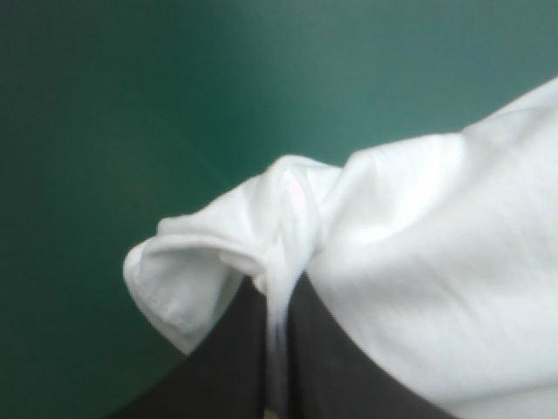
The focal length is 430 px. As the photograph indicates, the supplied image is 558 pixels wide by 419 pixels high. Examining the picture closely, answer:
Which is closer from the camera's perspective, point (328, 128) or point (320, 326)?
point (320, 326)

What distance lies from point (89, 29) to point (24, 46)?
39mm

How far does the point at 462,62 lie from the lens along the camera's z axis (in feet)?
0.55

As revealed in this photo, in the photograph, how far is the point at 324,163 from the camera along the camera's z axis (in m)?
0.17

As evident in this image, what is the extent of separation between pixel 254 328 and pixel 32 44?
21.4cm

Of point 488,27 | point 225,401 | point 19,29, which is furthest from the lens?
point 19,29

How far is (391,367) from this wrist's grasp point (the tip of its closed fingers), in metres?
0.04

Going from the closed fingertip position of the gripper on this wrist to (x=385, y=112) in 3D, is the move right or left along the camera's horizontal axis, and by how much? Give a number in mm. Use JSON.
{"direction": "right", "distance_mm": 42}

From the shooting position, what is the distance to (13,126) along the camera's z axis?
0.21m

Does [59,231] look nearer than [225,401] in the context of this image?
No

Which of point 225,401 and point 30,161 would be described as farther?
point 30,161

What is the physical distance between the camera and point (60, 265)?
193 millimetres

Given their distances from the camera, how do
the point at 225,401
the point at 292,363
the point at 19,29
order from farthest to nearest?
the point at 19,29
the point at 292,363
the point at 225,401

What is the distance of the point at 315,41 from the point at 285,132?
0.138 feet

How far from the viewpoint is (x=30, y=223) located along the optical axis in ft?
0.66

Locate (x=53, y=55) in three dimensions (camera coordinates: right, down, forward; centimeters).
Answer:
(-11.3, -6.8, 22.3)

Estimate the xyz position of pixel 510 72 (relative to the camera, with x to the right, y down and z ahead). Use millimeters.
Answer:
(88, -43, 163)

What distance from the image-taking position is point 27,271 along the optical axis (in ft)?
0.64

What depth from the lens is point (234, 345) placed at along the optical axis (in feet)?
0.26

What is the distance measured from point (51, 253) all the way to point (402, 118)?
0.16 metres

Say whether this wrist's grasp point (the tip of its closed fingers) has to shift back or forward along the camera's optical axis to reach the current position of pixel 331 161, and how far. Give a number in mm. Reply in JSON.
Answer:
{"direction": "forward", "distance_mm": 52}

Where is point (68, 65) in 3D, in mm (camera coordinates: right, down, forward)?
(-104, -62, 219)

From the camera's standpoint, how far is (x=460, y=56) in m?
0.17

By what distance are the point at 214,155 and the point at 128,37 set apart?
80 millimetres

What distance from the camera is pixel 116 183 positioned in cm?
19.6

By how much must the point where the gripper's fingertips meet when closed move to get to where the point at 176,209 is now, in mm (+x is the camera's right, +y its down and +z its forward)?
(-44, -22, 65)

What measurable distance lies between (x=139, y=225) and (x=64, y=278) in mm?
41
